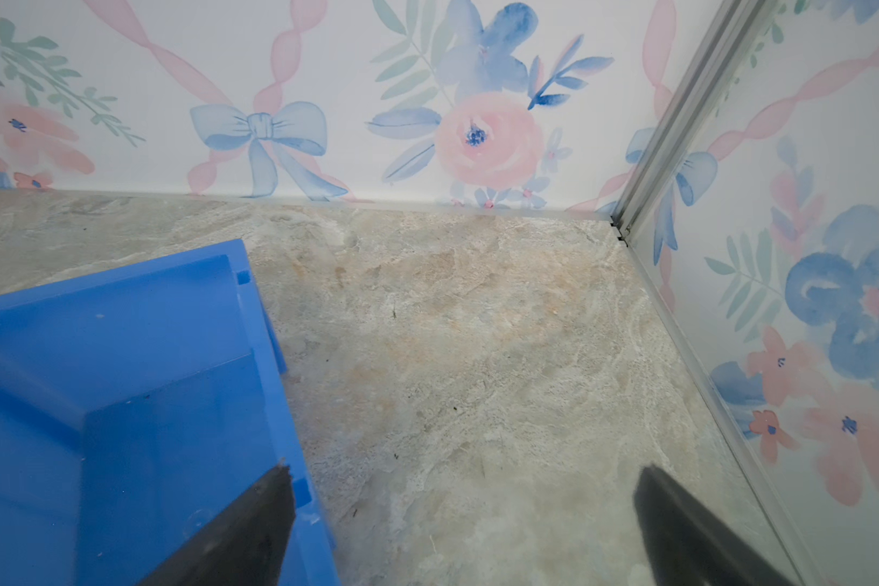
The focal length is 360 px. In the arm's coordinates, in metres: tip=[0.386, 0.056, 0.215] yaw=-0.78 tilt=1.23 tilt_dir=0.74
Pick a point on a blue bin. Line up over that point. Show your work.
Blue bin: pixel (135, 418)
Spot straight below the gripper: (420, 583)
Error right in the picture ≈ -0.223 m
Error up in the picture ≈ 0.090 m
Picture right, in the arm's axes = (cos(yaw), sin(yaw)) = (cos(-0.78), sin(-0.78)) = (0.711, -0.703)
Picture up, in the arm's axes = (-sin(yaw), cos(yaw)) = (0.703, 0.711)
Move = error right × picture right + error up × picture up = -0.223 × (0.711, -0.703) + 0.090 × (0.703, 0.711) = (-0.095, 0.221) m
Target = tip + move = (0.386, 0.056) + (-0.095, 0.221) = (0.291, 0.277) m
Distance to move = √((-0.095)² + 0.221²) = 0.241 m
Lined up already (within 0.02 m)? 0.241 ≥ 0.02, so no
